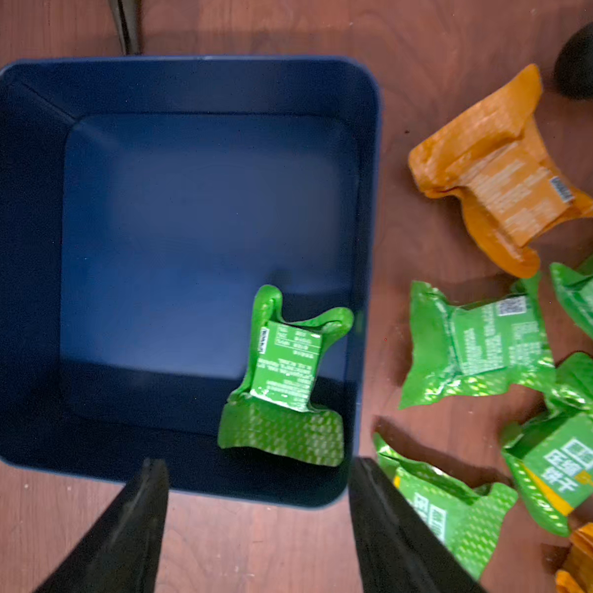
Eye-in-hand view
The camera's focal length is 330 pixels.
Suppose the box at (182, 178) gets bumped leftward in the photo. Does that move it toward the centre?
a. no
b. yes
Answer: a.
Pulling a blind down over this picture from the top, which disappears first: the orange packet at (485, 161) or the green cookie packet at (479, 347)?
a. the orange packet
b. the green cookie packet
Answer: a.
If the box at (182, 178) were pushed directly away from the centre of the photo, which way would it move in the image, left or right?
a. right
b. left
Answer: b.
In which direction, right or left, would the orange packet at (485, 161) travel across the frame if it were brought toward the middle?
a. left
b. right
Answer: a.
